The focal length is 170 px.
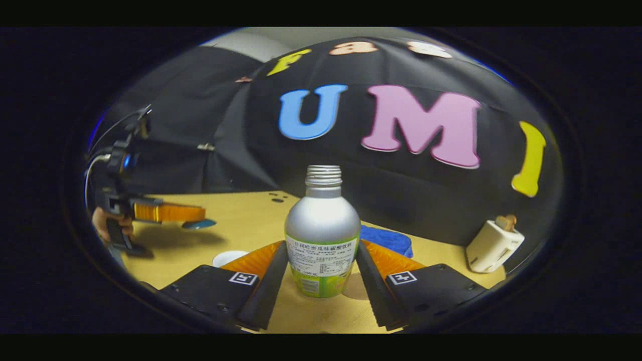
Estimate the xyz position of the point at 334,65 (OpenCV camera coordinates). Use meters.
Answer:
(0.050, -0.534, 0.462)

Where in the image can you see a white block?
[494,244]

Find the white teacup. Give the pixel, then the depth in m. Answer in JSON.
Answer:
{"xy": [228, 257], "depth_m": 0.179}

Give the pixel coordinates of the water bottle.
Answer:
(322, 233)

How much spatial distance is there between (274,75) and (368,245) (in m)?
0.77

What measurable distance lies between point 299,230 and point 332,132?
0.49 meters

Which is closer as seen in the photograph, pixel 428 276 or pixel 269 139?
pixel 428 276

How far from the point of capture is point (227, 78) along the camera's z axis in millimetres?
475

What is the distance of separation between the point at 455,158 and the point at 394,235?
0.33m

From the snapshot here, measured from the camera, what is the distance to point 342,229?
0.335 ft

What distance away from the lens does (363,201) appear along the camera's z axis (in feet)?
1.75

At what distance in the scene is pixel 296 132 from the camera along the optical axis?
583mm

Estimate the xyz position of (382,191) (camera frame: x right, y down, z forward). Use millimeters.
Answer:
(196, 26, 487)

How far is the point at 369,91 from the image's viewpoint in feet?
1.40

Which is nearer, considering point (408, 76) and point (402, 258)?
point (402, 258)

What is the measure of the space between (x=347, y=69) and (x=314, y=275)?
676mm

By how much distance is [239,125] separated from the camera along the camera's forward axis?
0.59 m

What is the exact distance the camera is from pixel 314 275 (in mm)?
107

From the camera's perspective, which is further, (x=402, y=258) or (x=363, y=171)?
(x=363, y=171)

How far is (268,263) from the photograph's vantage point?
0.09 meters
